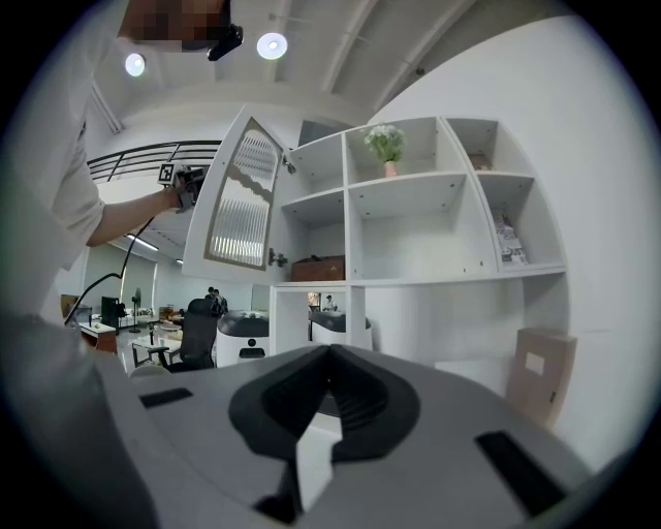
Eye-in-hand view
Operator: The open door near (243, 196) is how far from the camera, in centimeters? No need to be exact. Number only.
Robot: 42
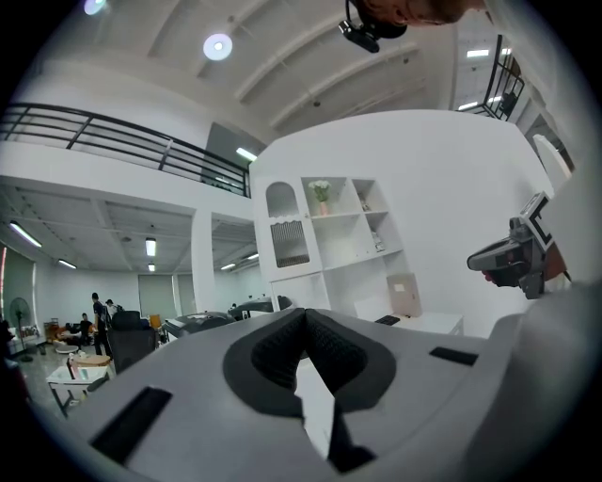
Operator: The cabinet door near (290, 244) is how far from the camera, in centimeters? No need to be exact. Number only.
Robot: 78
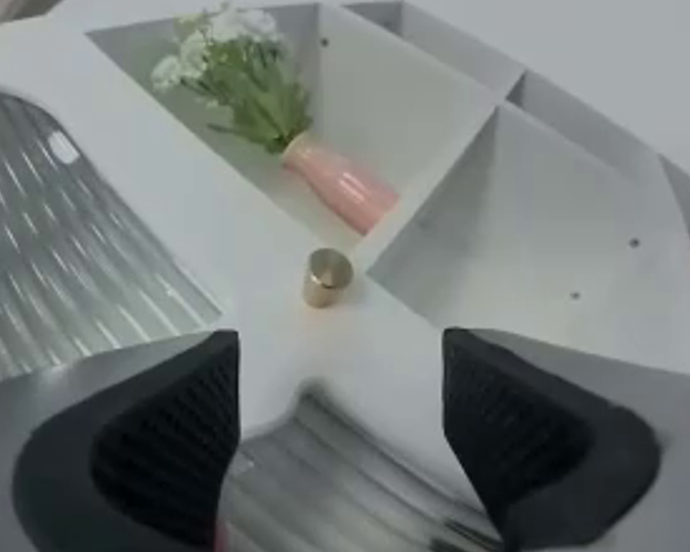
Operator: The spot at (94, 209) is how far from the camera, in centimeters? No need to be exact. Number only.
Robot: 16
